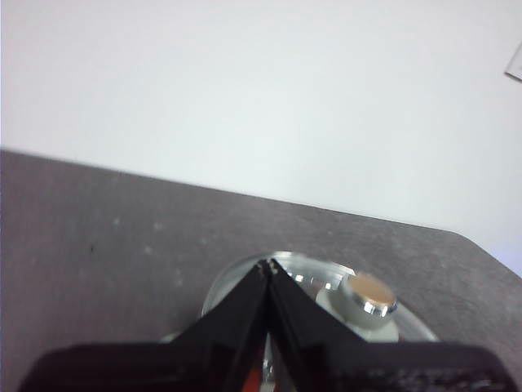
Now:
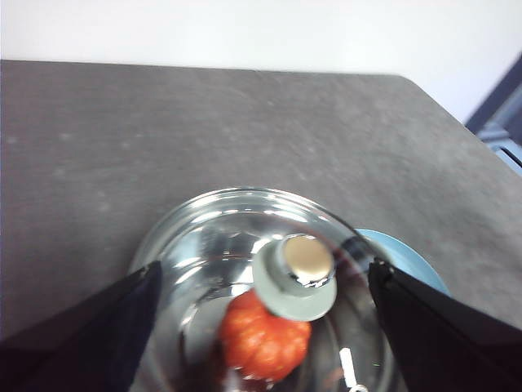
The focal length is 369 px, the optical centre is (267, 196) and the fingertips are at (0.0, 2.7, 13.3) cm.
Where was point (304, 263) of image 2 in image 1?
[368, 293]
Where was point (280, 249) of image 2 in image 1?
[347, 281]
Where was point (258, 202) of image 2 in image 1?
[321, 273]
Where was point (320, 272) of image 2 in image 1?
[383, 303]
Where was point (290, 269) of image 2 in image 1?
[356, 295]
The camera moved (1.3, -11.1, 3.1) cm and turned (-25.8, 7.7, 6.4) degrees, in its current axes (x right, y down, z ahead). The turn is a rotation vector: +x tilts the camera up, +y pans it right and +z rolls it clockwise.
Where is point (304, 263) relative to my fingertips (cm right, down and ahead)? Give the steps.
In image 1: (368, 293)
Lens distortion: small
With the camera's turn undone = (368, 293) rotated by (25.8, -7.7, -6.4) degrees = (315, 115)
Disparity in y = 115 - 263 = -148 px
Pixels from centre = 115 - 196 = -81 px
Depth = (focal length · move down - pixels from centre · move ahead) / disparity = (369 · (-11.1) - (-81) · 3.1) / (-148) = (-4095.9 - (-251.1)) / (-148) = -3844.8 / (-148) = 26.0 cm
Right of the camera = (x - centre x) · depth / focal length = (304 - 267) · 26.0 / 369 = 2.6 cm
Down from the camera = (y - centre y) · depth / focal length = (263 - 196) · 26.0 / 369 = 4.7 cm
Offset = (right, down, depth) - fingertips = (2.6, 4.7, 26.0) - (0.0, 2.7, 13.3) = (2.6, 2.0, 12.7) cm
If I closed now, would that point be between the fingertips? no
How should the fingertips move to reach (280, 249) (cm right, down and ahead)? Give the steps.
In image 1: (347, 281)
Lens distortion: small
With the camera's turn undone = (347, 281) rotated by (25.8, -7.7, -6.4) degrees = (295, 105)
Disparity in y = 105 - 249 = -144 px
Pixels from centre = 105 - 196 = -91 px
Depth = (focal length · move down - pixels from centre · move ahead) / disparity = (369 · (-11.1) - (-91) · 3.1) / (-144) = (-4095.9 - (-282.1)) / (-144) = -3813.8 / (-144) = 26.5 cm
Right of the camera = (x - centre x) · depth / focal length = (280 - 267) · 26.5 / 369 = 0.9 cm
Down from the camera = (y - centre y) · depth / focal length = (249 - 196) · 26.5 / 369 = 3.8 cm
Offset = (right, down, depth) - fingertips = (0.9, 3.8, 26.5) - (0.0, 2.7, 13.3) = (0.9, 1.1, 13.2) cm
If I closed now, would that point be between the fingertips? no
